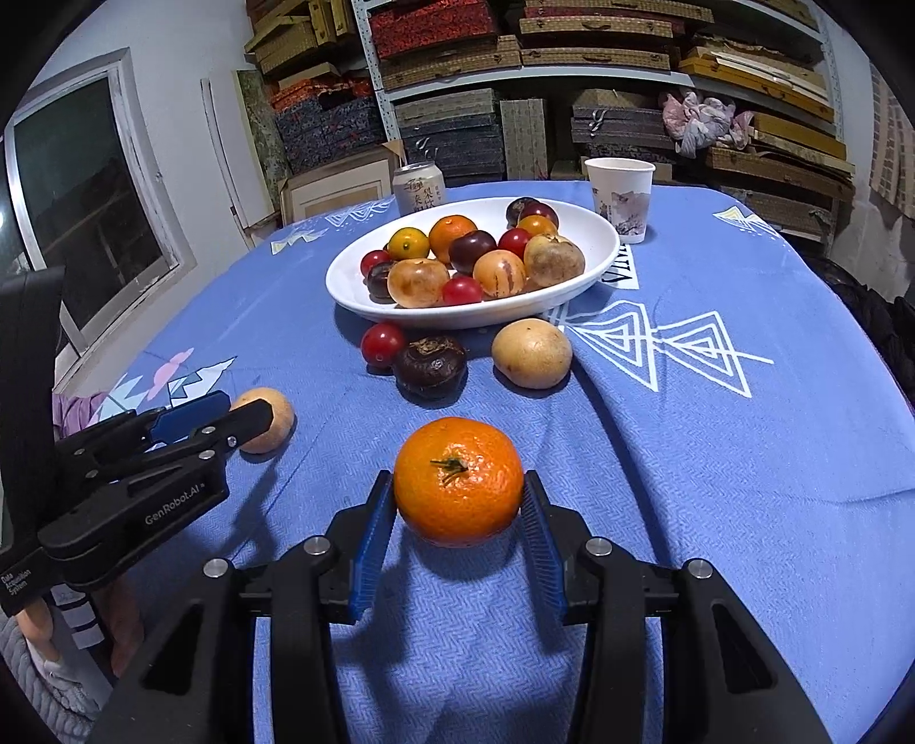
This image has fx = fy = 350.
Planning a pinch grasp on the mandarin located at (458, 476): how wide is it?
4.1cm.

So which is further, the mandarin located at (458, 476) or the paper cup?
The paper cup.

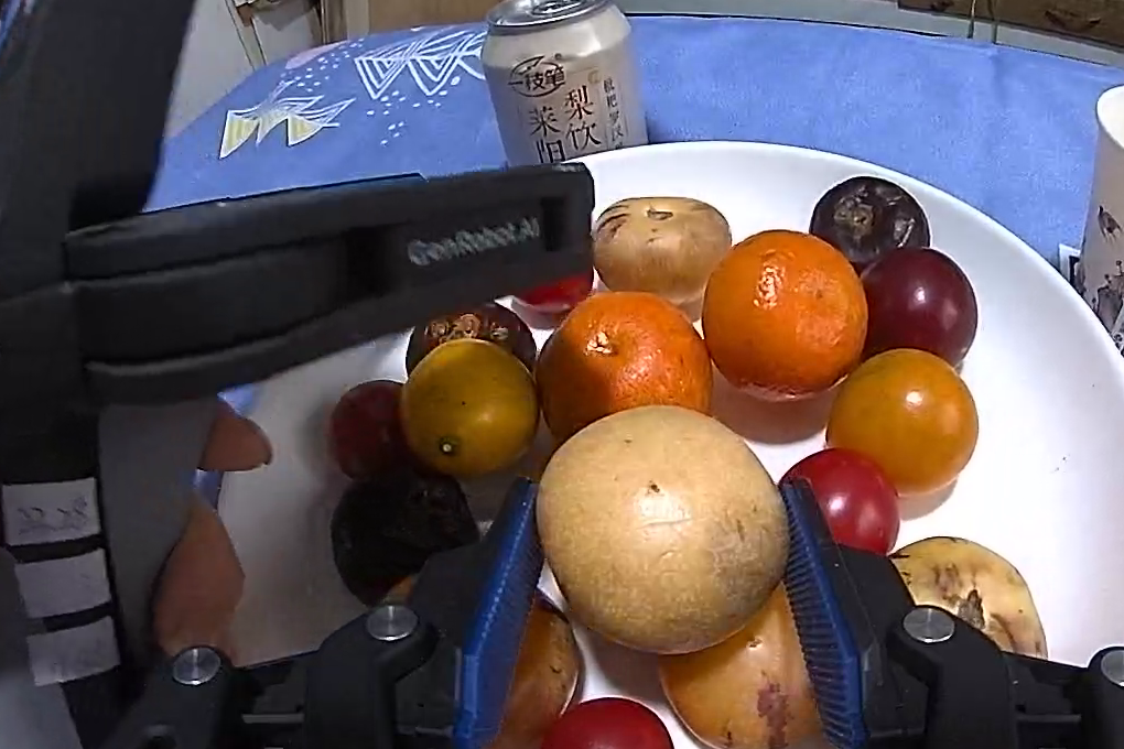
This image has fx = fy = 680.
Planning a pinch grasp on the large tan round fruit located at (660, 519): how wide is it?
3.9cm.

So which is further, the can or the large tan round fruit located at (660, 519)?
The can.

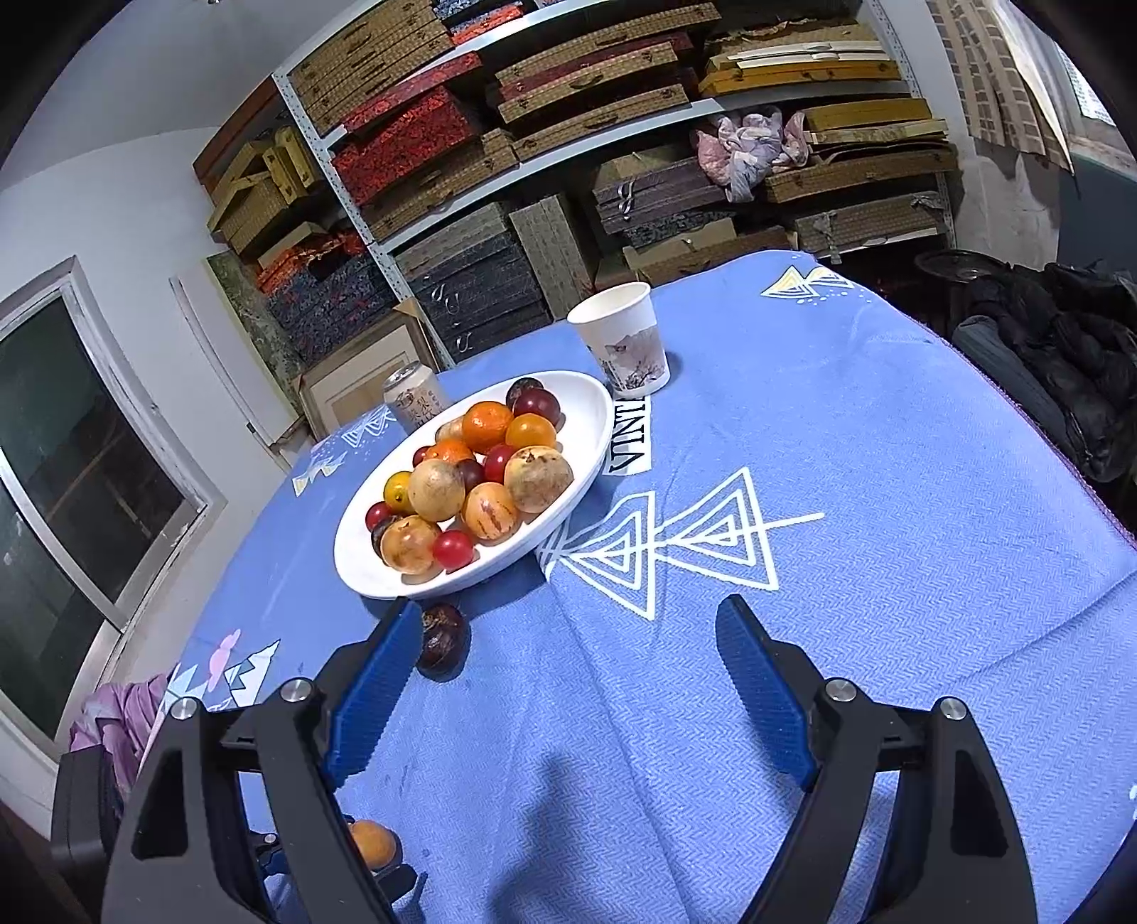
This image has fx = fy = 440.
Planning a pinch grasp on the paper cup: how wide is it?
5.8cm.

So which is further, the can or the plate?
The can.

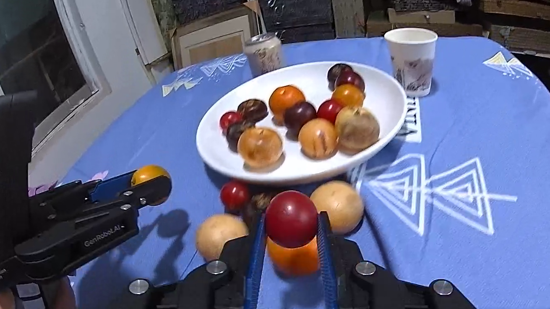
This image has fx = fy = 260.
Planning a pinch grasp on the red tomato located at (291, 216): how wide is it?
2.5cm.

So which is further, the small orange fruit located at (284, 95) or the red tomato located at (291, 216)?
The small orange fruit.

